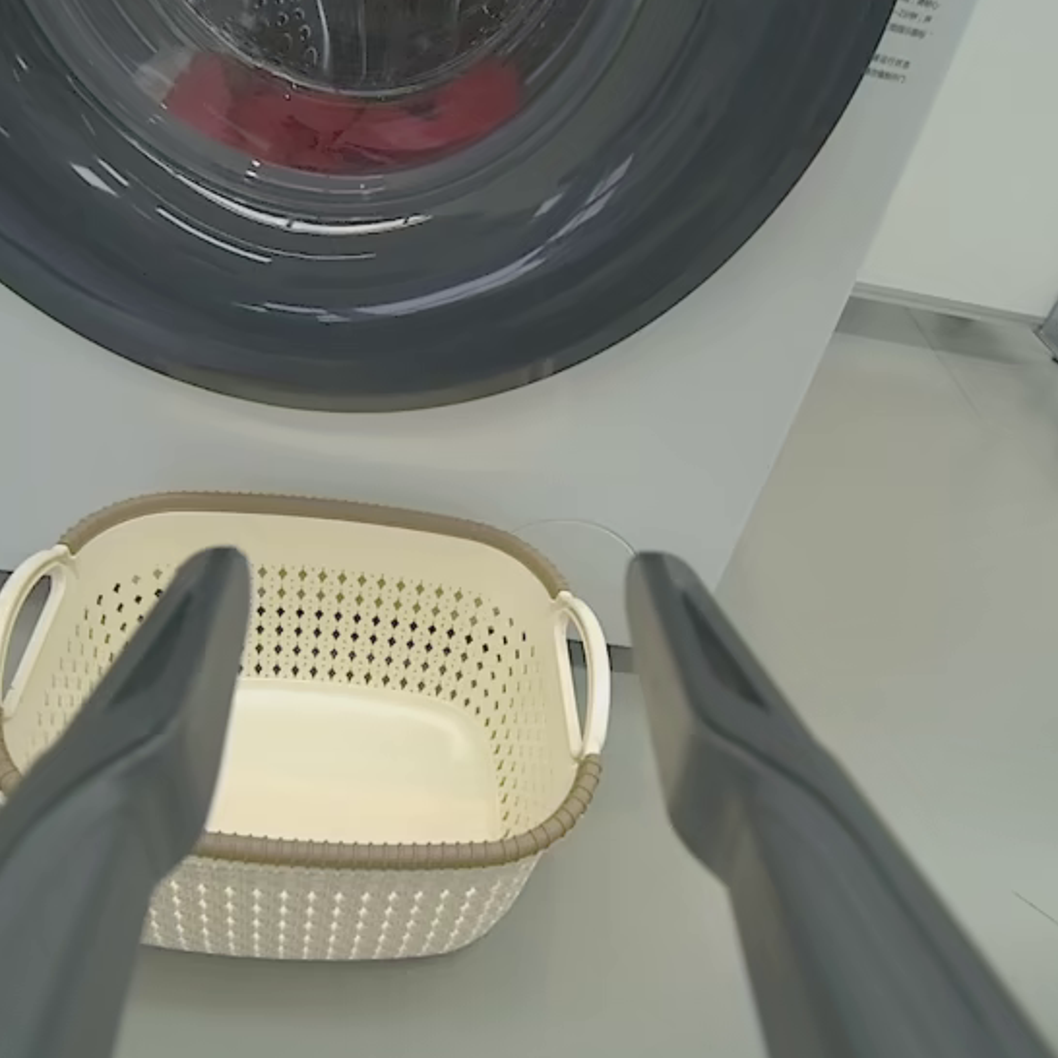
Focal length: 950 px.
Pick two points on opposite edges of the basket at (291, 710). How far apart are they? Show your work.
Real span ≈ 25.0 cm
Edges: (276, 958), (304, 498)
Span in the image = √((304 − 276)² + (958 − 498)²) = 461 px
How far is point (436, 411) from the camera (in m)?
0.554
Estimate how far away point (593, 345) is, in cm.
47.1
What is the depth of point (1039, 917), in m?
0.603
